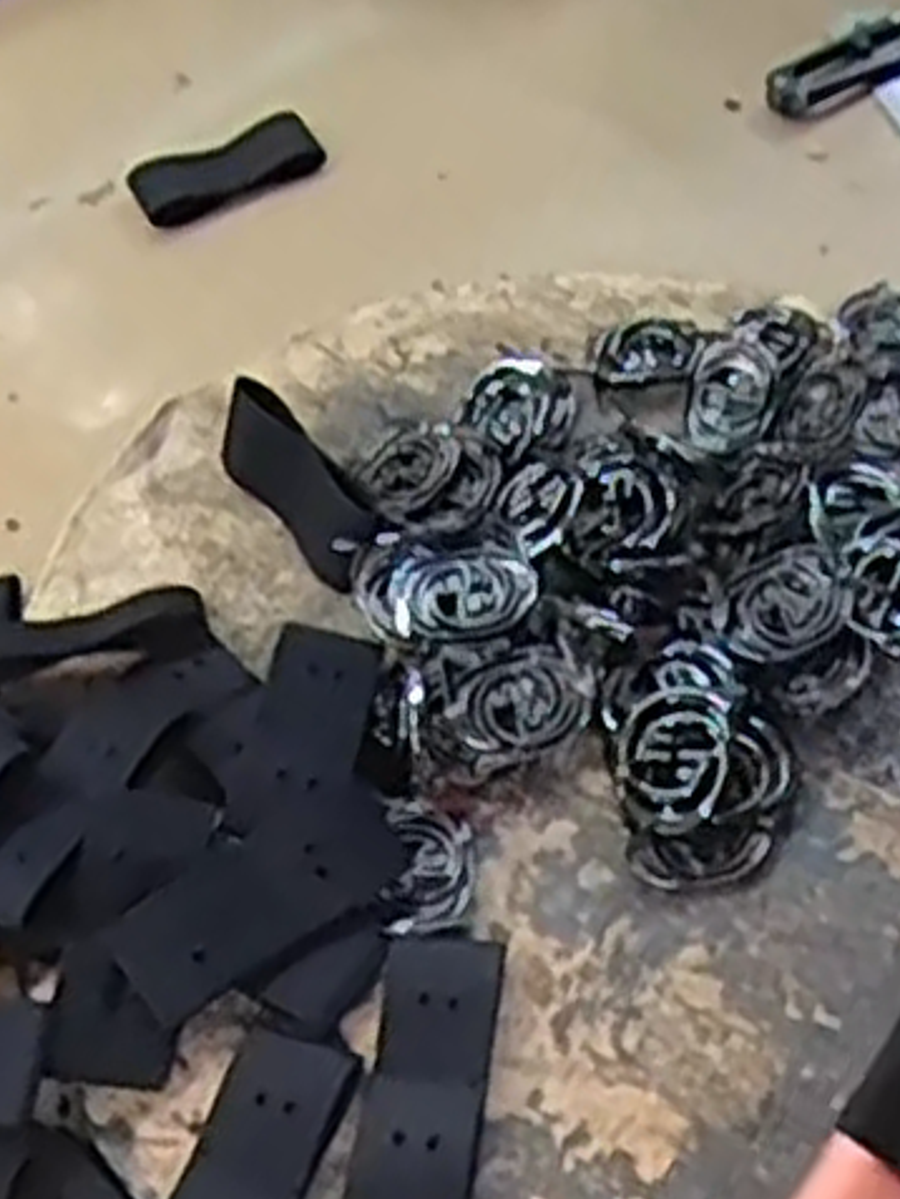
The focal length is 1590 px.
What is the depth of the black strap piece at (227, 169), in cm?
52.4
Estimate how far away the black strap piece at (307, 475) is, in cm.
40.9
